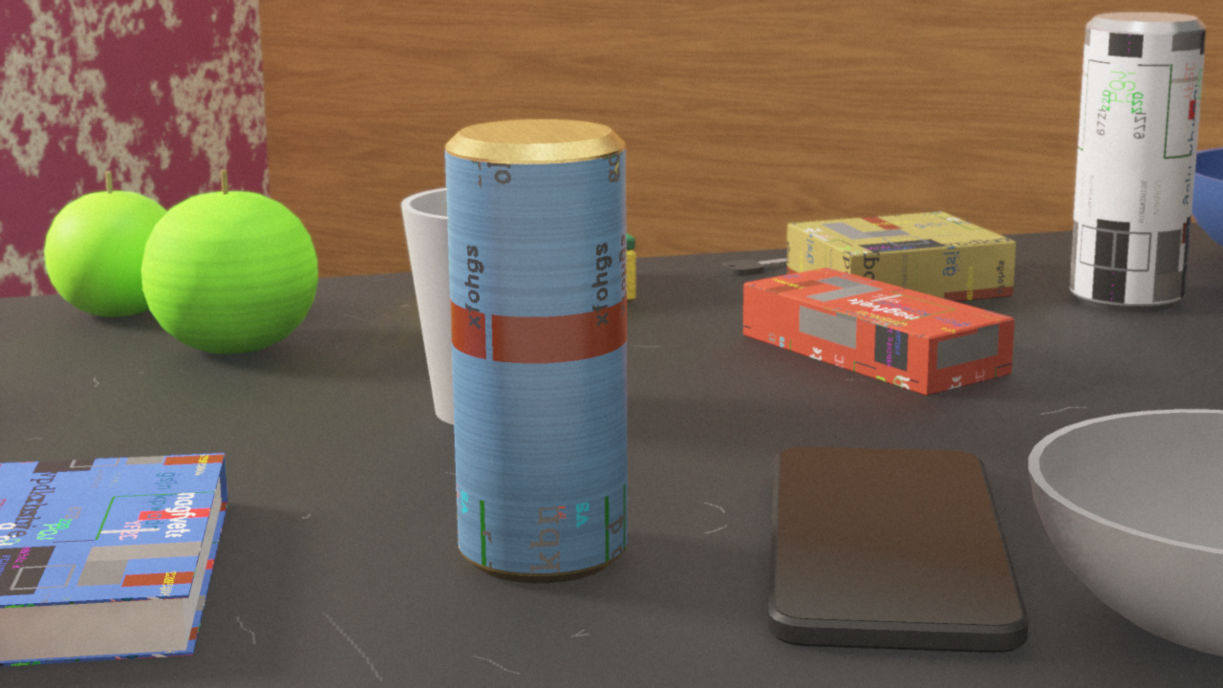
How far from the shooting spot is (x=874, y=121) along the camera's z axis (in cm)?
409.5

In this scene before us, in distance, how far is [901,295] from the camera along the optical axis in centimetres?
78.5

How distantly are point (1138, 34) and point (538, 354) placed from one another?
1.342ft

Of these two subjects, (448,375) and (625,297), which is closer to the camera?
(625,297)

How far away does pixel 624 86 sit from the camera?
4.327 metres

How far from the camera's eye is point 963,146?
4.026 meters

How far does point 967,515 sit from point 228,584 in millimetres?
232

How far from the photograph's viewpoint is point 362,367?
77.4 centimetres

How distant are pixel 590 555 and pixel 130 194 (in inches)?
15.50

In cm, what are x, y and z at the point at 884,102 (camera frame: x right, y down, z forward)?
(61.0, -53.9, 407.5)

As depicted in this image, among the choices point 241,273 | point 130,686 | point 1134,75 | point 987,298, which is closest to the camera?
point 130,686

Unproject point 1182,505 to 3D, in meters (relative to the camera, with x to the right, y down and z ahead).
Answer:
(0.176, 0.050, 0.563)

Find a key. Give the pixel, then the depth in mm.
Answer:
[749,267], 929 mm

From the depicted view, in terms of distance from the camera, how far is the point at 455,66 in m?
4.501

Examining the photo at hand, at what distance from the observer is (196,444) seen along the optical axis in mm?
678

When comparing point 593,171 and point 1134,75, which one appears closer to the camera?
point 593,171

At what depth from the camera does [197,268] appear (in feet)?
2.480

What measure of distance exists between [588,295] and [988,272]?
1.287ft
